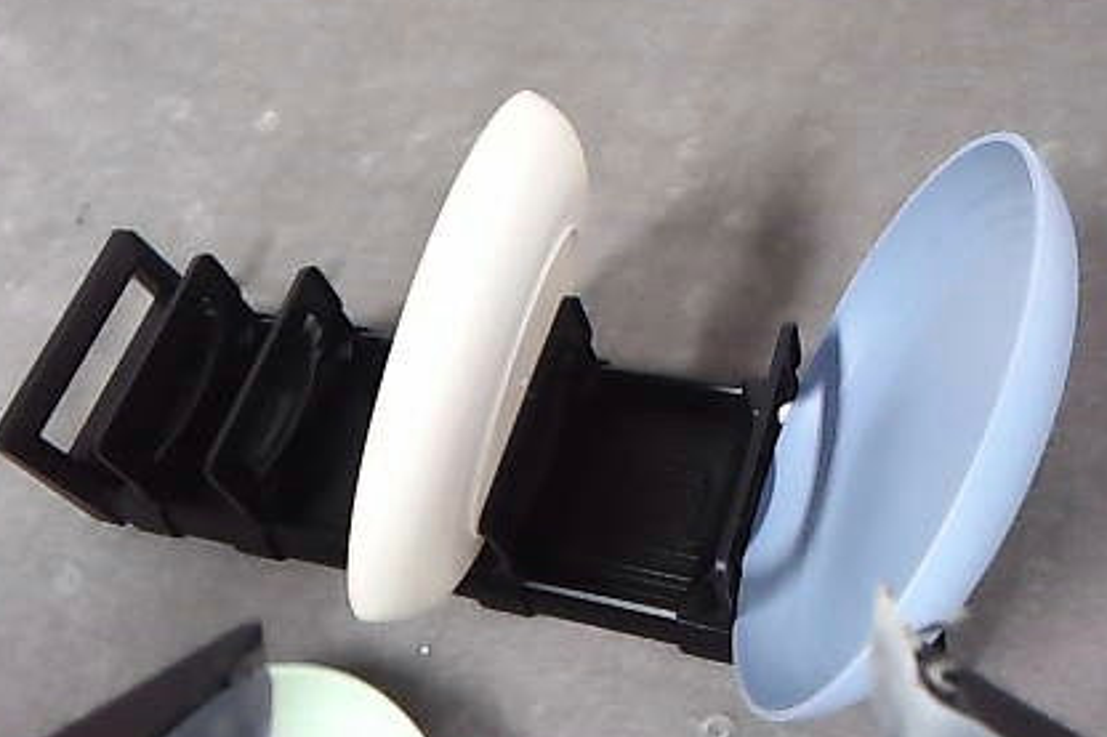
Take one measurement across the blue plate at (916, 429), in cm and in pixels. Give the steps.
Physical size ~ 17.6 cm
Edge pixels: (804, 717), (1028, 144)
Apparent size = sqrt((1028 - 804)**2 + (717 - 144)**2) = 615 px
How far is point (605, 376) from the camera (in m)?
0.515
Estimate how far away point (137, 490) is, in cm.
54.2
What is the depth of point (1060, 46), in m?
0.563
